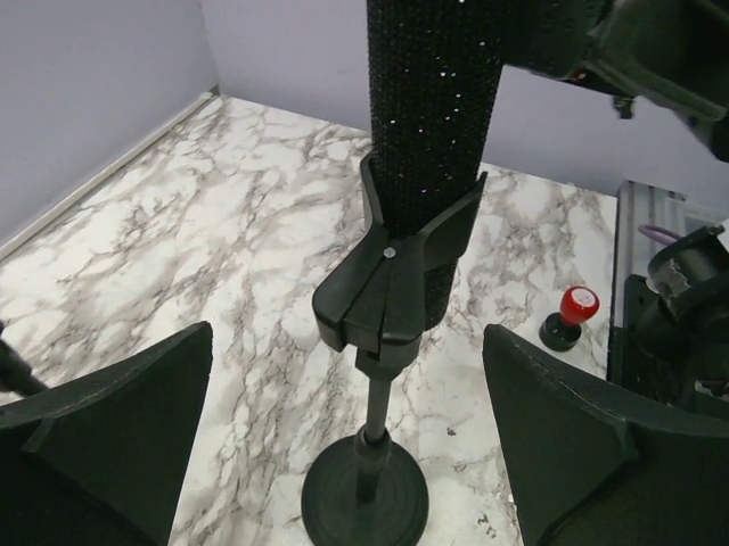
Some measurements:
**Let me know the depth of the point at x=286, y=31. Give it in centimeters.**
72.8

**Between the point at x=538, y=266 and the point at x=57, y=216, what's the distance? Give it in centimeters.**
64.8

**Which is nearer to us in this shot, the point at x=150, y=358 or the point at x=689, y=304?**
point at x=150, y=358

**Report the depth value at the point at x=283, y=115. Give it in centimeters.**
78.8

**Could you estimate how far the point at x=688, y=352 is from the camera? Give it in centimeters.**
45.1

**Give the depth of the point at x=57, y=216 relative to the camera. Give it in centimeters.**
60.2

**Distance between the point at x=688, y=352 and the point at x=283, y=115 please
Give it in centimeters.**
68.9

